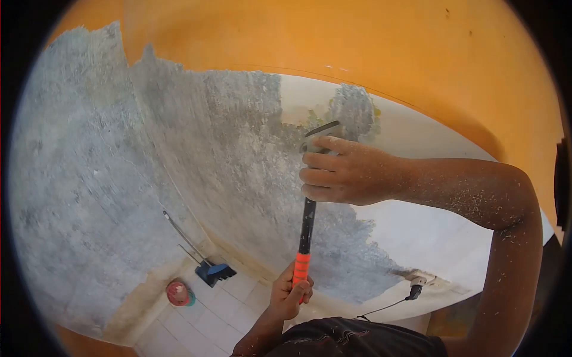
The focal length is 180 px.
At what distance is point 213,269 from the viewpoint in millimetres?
1670

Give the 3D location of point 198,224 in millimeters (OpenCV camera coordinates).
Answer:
(-854, 382, 1551)

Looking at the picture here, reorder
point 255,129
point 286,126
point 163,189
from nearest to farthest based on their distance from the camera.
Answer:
point 286,126
point 255,129
point 163,189

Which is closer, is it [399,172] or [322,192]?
[399,172]

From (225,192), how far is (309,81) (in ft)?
1.906

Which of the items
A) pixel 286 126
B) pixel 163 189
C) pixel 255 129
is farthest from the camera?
pixel 163 189

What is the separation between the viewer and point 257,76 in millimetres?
298

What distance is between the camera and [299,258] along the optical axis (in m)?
0.289

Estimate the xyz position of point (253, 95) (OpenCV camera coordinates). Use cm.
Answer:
(-7.1, -17.8, 33.0)

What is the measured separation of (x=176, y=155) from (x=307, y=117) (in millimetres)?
785

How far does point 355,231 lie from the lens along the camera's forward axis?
0.441 m

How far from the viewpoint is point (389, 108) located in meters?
0.218

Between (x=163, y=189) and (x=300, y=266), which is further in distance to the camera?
(x=163, y=189)

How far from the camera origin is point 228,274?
1723mm

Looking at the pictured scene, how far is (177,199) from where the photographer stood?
4.120ft

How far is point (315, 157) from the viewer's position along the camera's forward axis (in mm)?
224

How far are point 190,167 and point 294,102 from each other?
0.671m

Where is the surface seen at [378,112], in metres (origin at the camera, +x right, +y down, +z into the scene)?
(0.131, -0.107, 0.233)

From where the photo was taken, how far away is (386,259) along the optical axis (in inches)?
17.77

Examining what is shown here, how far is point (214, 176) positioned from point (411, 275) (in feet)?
2.559

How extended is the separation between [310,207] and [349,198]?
0.076 metres

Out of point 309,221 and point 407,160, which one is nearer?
point 407,160

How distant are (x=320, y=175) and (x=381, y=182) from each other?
0.253 ft
